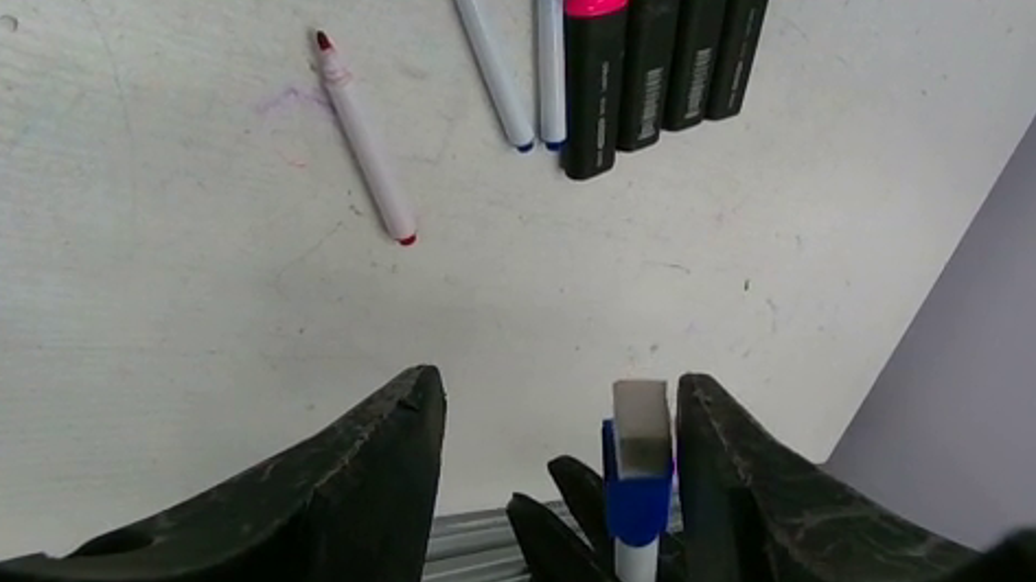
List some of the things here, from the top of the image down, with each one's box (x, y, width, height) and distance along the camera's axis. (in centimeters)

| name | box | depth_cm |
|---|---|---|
| white felt-tip pen | [315, 31, 101, 216] | 28.3 |
| blue pen cap | [602, 420, 70, 127] | 15.3 |

